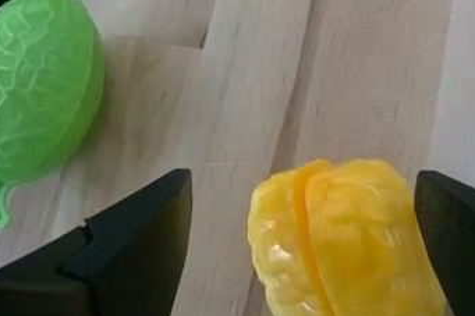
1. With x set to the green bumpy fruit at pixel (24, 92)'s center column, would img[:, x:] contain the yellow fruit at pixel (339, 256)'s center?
Yes.
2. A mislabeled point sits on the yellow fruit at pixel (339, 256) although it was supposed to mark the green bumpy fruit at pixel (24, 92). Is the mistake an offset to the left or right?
Right.
